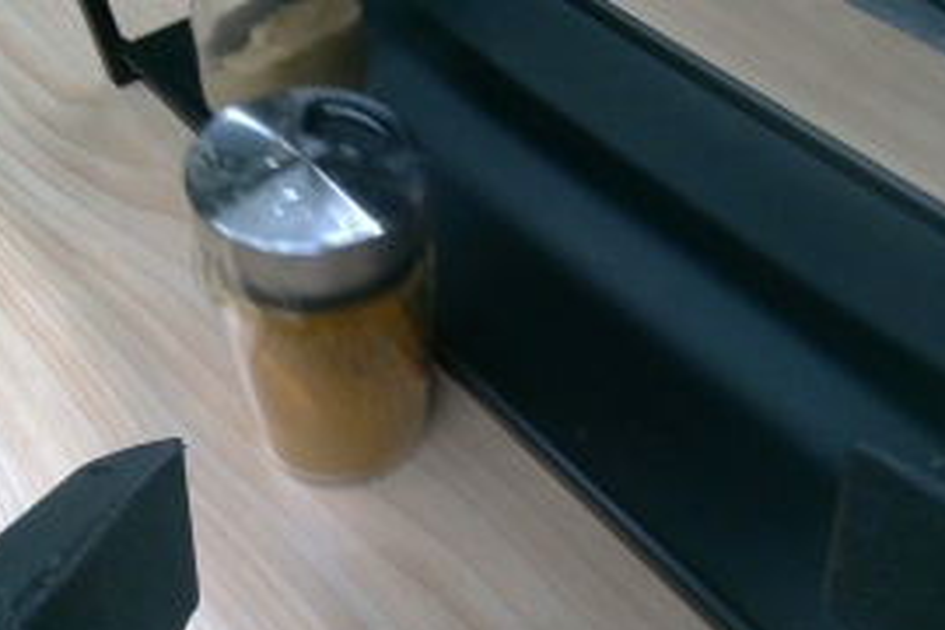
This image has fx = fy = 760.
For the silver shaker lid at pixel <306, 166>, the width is 52 mm.
